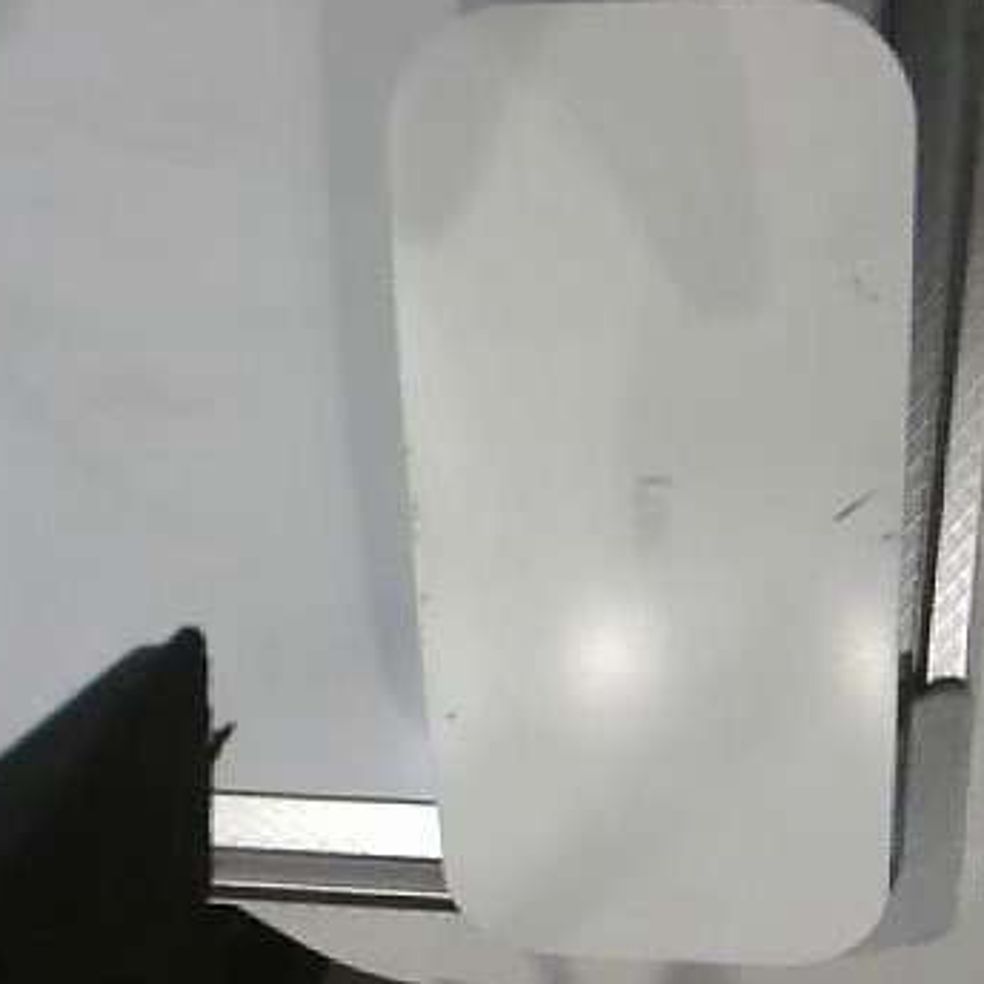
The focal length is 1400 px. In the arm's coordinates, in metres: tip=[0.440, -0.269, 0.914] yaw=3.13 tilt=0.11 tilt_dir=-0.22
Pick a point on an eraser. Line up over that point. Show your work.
Eraser: pixel (656, 479)
Where the gripper would land: (638, 461)
Gap right in the image ≈ 0.002 m
Gap up in the image ≈ -0.002 m
Image right, in the arm's axes = (cos(yaw), sin(yaw)) = (cos(3.13), sin(3.13)) = (-1.000, 0.012)
Image up, in the arm's axes = (-sin(yaw), cos(yaw)) = (-0.012, -1.000)
Move = gap right * image right + gap up * image up = 0.002 * (-1.000, 0.012) + (-0.002) * (-0.012, -1.000) = (-0.002, 0.002) m
Goal = tip + move = (0.440, -0.269) + (-0.002, 0.002) = (0.438, -0.267) m
Length of the move = sqrt((-0.002)^2 + 0.002^2) = 0.003 m
Lined up before the move (within 0.02 m)? 0.003 < 0.02, so yes
